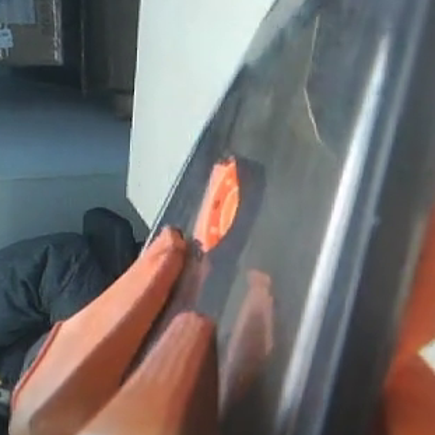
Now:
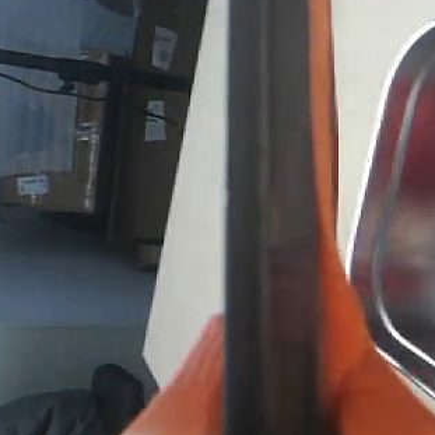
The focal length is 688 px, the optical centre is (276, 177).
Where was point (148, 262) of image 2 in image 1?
[126, 111]
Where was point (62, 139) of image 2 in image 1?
out of view
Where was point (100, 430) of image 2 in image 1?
[94, 268]
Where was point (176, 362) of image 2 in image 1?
[159, 200]
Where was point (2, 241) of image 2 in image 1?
out of view
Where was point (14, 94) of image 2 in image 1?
out of view
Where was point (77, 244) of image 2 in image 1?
[52, 97]
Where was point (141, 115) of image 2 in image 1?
out of view
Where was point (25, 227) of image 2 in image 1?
out of view
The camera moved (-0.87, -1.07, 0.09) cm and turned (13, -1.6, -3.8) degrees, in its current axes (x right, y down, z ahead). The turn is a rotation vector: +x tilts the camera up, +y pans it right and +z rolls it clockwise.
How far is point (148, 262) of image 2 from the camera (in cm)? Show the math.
Match in image 1: (126, 111)
Lens distortion: small
With the camera's turn undone = (126, 111) rotated by (-13, 1.6, 3.8) degrees = (145, 258)
Parallax in y = 258 − 262 = -4 px, too small to triangulate
Depth by eye ≈ 202.4 cm
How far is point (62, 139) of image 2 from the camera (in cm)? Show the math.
Match in image 1: out of view, so can't triangulate
Depth by eye ≈ 195.4 cm
